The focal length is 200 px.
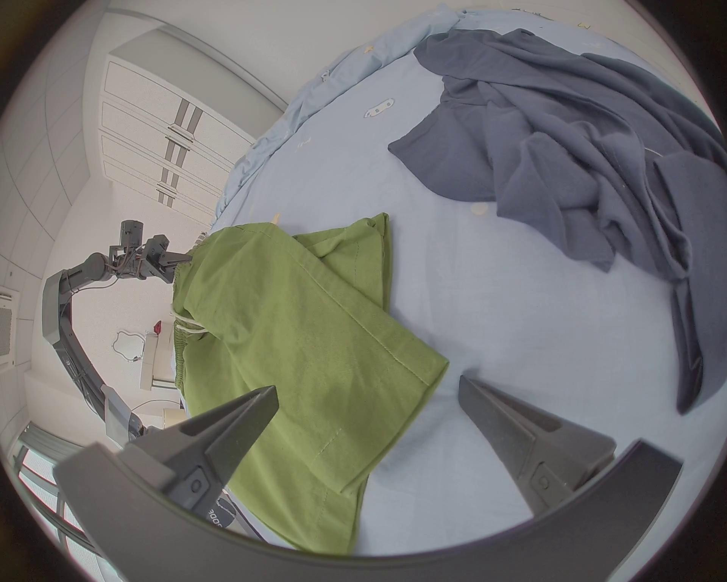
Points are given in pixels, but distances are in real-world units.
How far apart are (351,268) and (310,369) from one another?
0.074m

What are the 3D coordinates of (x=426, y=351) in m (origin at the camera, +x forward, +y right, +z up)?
(0.088, 0.030, -0.028)

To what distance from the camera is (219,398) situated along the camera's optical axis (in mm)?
186

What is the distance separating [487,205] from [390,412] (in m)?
0.123

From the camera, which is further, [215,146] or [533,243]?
[215,146]

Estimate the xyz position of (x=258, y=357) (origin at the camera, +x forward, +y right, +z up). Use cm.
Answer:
(15.6, -9.3, -5.8)

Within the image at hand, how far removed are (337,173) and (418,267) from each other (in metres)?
0.175

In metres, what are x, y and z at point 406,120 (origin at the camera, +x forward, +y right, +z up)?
(0.173, 0.048, 0.191)

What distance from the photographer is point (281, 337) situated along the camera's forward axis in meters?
0.149

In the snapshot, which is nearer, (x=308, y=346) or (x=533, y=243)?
(x=533, y=243)

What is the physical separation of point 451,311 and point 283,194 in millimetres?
340

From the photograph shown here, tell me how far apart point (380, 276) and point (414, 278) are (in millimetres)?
21

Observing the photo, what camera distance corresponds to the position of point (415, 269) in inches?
4.46

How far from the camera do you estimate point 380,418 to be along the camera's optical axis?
87mm

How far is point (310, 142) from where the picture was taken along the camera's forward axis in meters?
0.341

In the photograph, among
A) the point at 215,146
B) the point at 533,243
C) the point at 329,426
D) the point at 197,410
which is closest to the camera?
the point at 533,243

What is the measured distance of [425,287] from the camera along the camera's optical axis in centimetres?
10.6

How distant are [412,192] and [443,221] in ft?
0.131

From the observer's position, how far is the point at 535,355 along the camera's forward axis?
6.4cm

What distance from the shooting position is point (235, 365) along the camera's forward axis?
0.658ft

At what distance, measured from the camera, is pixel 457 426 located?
0.074 m

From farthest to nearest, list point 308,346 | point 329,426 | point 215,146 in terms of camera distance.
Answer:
1. point 215,146
2. point 308,346
3. point 329,426

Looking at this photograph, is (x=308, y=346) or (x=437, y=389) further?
(x=308, y=346)
